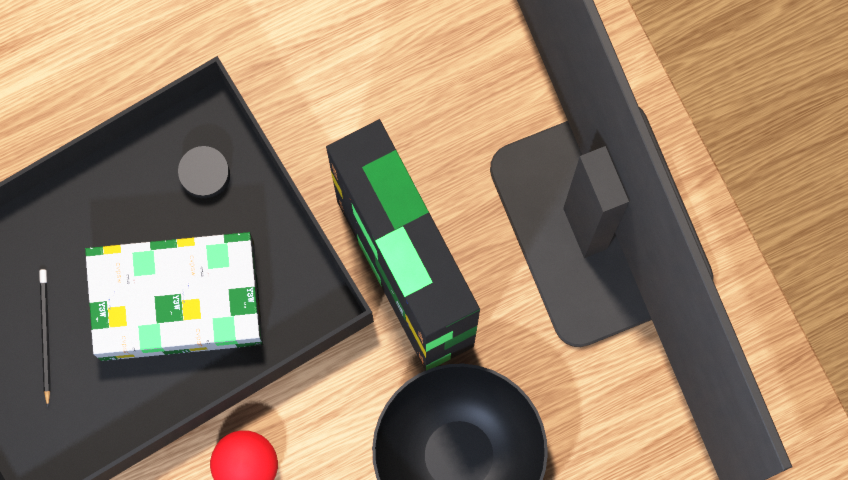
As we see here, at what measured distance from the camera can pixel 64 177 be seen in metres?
2.469

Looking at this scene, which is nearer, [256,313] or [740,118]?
[256,313]

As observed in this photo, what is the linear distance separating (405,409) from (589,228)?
266 millimetres

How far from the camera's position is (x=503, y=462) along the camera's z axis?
95.21 inches

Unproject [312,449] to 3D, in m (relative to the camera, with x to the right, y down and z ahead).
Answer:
(-0.111, 0.209, 2.427)

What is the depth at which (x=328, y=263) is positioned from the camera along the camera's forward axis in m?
2.454

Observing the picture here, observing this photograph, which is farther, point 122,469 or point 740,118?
point 740,118

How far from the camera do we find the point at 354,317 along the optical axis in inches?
96.28

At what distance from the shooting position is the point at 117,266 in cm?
239.3

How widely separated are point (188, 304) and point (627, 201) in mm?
472

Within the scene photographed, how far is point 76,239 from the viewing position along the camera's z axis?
2459 mm

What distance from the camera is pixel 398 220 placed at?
7.131 feet

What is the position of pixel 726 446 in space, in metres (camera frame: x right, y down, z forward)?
(0.273, 0.186, 2.194)

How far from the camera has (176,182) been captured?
2468mm

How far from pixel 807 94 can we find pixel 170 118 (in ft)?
4.010

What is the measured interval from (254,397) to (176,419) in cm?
8.1
